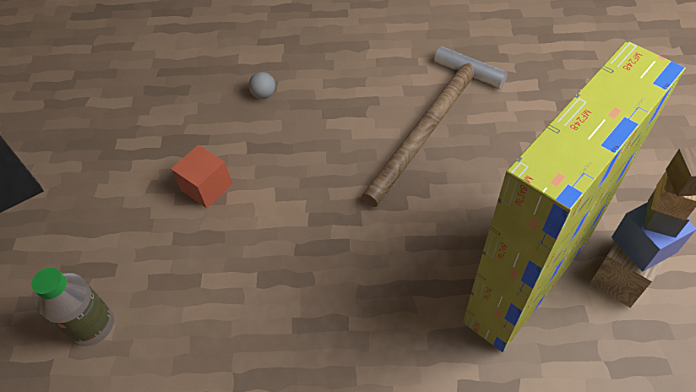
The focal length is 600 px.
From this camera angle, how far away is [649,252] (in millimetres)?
620

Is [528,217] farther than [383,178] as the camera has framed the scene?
No

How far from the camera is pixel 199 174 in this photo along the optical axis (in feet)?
2.526

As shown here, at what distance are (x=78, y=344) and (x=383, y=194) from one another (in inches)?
15.92

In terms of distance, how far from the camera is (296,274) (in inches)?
29.03

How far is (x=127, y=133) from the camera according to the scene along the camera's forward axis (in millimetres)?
882

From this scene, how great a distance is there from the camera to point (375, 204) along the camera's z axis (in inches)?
30.59

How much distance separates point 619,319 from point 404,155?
331 millimetres

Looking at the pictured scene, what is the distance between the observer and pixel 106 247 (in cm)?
77.2

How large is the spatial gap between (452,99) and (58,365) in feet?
2.001

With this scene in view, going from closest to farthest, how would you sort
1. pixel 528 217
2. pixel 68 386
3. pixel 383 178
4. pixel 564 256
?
pixel 528 217 < pixel 564 256 < pixel 68 386 < pixel 383 178

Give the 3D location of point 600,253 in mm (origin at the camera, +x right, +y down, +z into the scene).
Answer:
(312, 70, 735)

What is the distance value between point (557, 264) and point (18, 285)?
635 mm

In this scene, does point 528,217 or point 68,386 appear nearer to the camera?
point 528,217

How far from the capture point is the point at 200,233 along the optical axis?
0.778 m

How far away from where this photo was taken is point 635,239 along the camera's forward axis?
2.073 ft

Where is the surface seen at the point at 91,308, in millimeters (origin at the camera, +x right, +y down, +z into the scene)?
(-280, 123, 659)

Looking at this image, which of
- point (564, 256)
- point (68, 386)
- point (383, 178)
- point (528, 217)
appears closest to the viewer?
point (528, 217)

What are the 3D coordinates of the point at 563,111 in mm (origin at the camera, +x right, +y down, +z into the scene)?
(175, -68, 482)

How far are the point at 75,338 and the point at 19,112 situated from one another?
419 mm

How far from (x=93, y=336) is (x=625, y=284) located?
604 mm

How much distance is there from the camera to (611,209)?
0.771 meters
